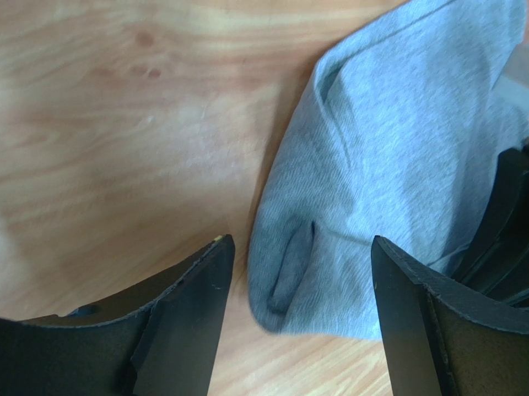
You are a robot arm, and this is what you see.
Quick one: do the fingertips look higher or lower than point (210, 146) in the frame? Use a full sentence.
In the frame, the fingertips appear lower than point (210, 146).
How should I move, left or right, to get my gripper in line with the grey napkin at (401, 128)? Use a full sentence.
From the hand's current position, the grey napkin at (401, 128) is to the right.
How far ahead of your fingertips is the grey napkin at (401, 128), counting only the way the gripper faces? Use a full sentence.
Along where the gripper points, the separation between its tips and the grey napkin at (401, 128) is 3.2 inches.
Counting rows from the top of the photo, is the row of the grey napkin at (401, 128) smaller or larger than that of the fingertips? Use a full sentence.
The row number is smaller for the grey napkin at (401, 128).
